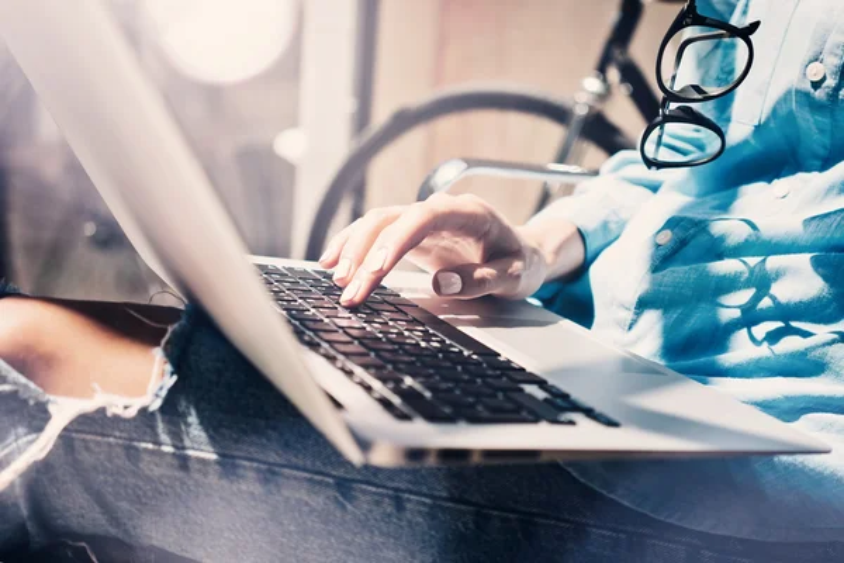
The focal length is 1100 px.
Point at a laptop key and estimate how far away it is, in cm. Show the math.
Position in the image: (539, 408)
Edges: (509, 393), (573, 422)
Size in pixels = √((573 - 509)² + (422 - 393)²) = 70 px
True size ≈ 3.1 cm
Distance = focal length × true size / size in pixels = 1100 × 3.1 / 70 = 48.7 cm
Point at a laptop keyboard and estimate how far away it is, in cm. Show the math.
Position in the image: (415, 358)
Edges: (258, 268), (618, 425)
Size in pixels = √((618 - 258)² + (425 - 268)²) = 393 px
True size ≈ 18.9 cm
Distance = focal length × true size / size in pixels = 1100 × 18.9 / 393 = 52.9 cm
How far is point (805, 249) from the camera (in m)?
0.641
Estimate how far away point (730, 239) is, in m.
0.664
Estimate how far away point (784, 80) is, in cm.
67.4
